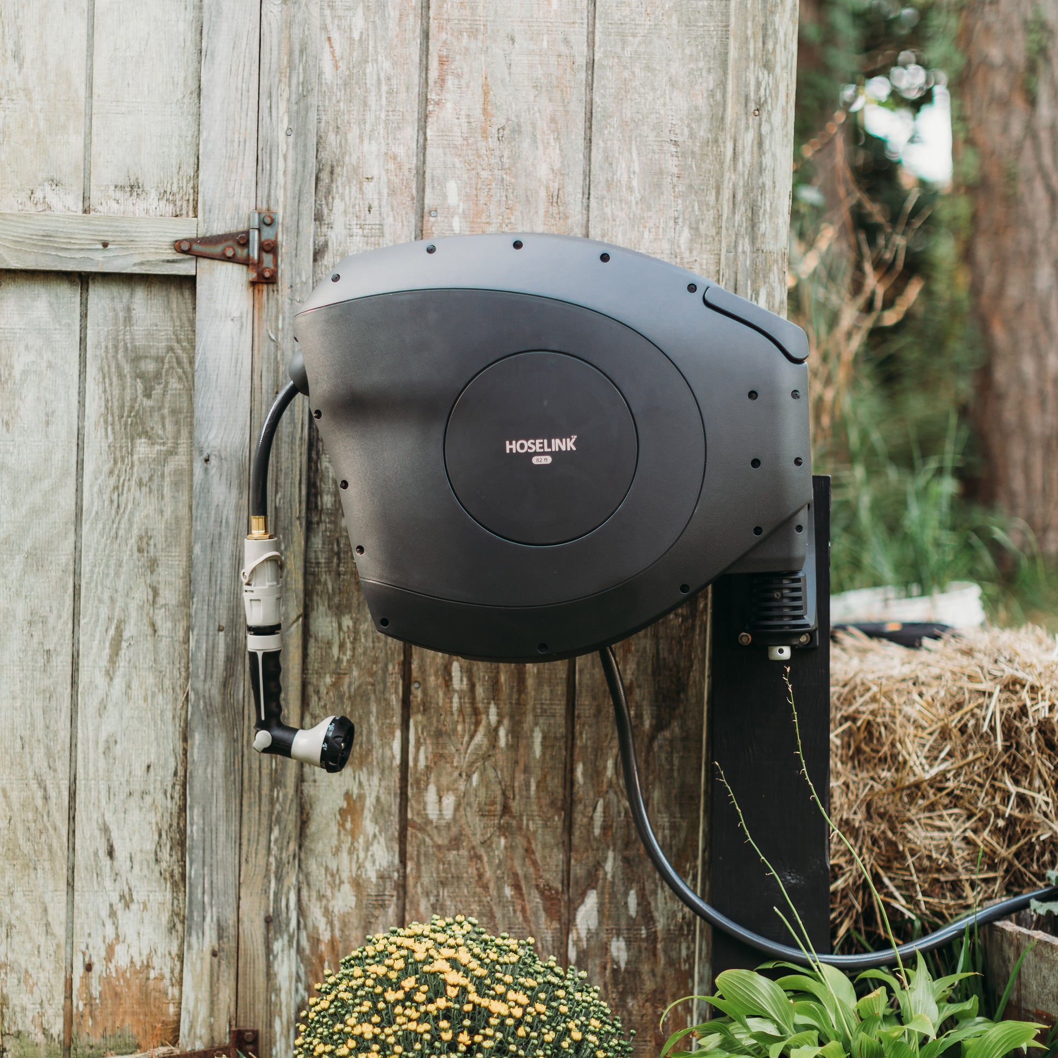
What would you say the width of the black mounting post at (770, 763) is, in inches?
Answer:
approximately 4.9 inches
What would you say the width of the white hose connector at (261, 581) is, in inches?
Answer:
approximately 1.6 inches
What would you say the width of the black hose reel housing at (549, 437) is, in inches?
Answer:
approximately 18.9 inches
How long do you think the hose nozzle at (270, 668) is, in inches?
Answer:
approximately 9.7 inches
